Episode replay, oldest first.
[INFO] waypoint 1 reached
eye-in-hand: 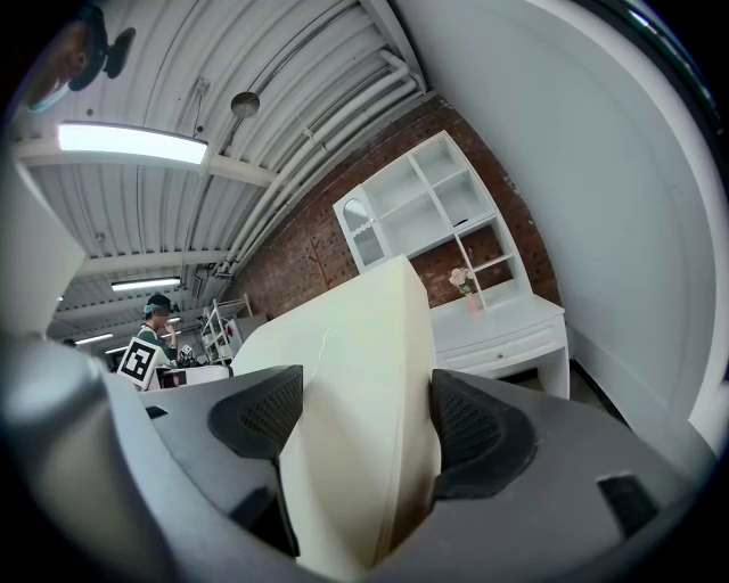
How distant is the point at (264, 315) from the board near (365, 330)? The board near (365, 330) and the point at (264, 315) sit about 3.08 metres from each other.
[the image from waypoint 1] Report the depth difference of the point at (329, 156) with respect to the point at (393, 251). The point at (329, 156) is farther from the camera than the point at (393, 251) by 0.31 metres.
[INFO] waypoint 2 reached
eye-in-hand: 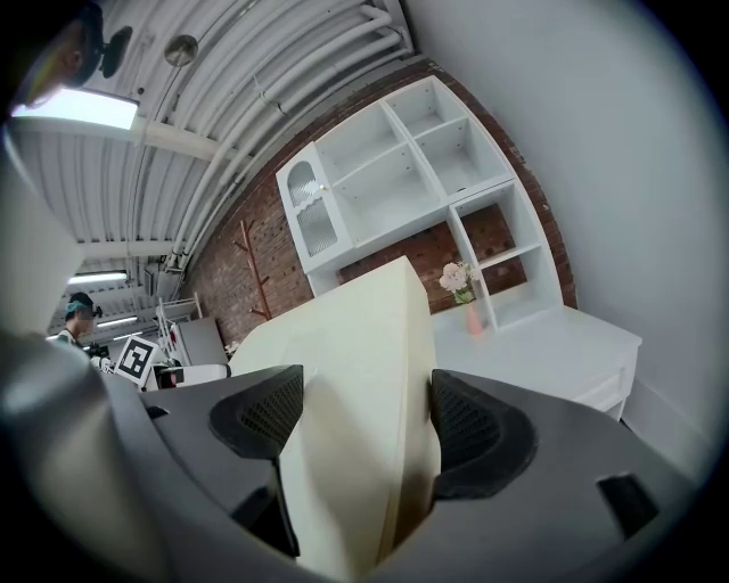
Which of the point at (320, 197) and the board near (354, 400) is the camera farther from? Measured from the camera, the farther of the point at (320, 197) and the board near (354, 400) is the point at (320, 197).
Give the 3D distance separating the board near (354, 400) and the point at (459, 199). The estimated distance from the point at (459, 199) to the board near (354, 400) is 0.69 metres.
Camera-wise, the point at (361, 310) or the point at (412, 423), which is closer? For the point at (361, 310) versus the point at (412, 423), closer to the camera is the point at (412, 423).
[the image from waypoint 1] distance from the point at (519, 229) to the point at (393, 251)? distance from the point at (519, 229) to the point at (393, 251) is roughly 0.95 metres
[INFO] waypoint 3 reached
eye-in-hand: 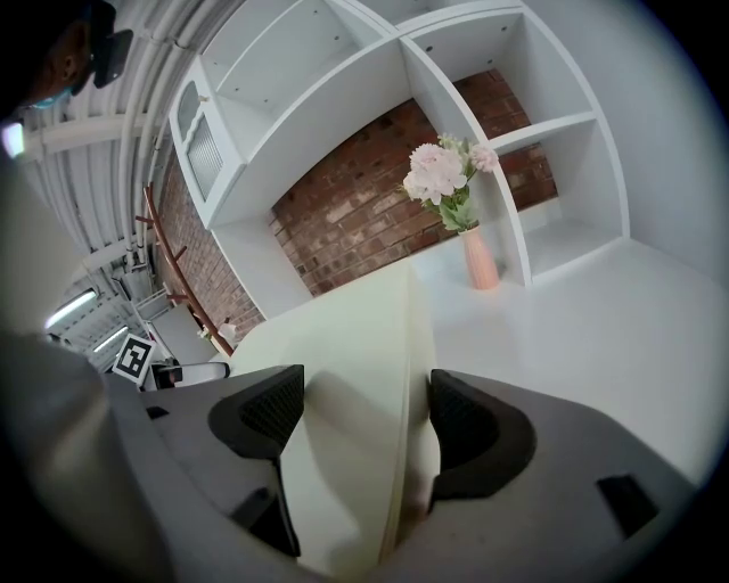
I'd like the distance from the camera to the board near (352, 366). The distance between the lens and the board near (352, 366) is 0.09 metres.
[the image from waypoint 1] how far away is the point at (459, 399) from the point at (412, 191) Measured in 3D, the distance from the point at (412, 191) to the point at (459, 399) is 1.47 metres.
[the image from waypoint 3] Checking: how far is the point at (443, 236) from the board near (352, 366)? The distance separating the point at (443, 236) and the board near (352, 366) is roughly 0.57 metres.
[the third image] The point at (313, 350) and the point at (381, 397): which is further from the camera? In terms of distance to the camera, between the point at (313, 350) and the point at (381, 397) the larger belongs to the point at (313, 350).
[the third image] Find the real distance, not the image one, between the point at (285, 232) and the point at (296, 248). The distance separating the point at (285, 232) and the point at (296, 248) is roughly 0.09 metres.
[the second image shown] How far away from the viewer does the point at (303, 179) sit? The point at (303, 179) sits 0.79 metres from the camera.
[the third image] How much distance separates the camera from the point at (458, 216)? The z-distance from the camera to the point at (458, 216) is 0.26 metres.
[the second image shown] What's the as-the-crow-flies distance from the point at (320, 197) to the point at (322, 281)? The distance from the point at (320, 197) to the point at (322, 281) is 0.43 metres.
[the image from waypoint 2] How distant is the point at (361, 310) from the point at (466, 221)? The Euclidean distance from the point at (466, 221) to the point at (361, 310) measures 0.94 metres.
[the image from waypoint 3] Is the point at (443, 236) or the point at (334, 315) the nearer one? Out of the point at (443, 236) and the point at (334, 315), closest to the camera is the point at (334, 315).
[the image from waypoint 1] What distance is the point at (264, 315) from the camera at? From the lens, the point at (264, 315) is about 2.63 metres away.
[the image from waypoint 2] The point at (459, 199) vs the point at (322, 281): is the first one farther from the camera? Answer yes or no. No.
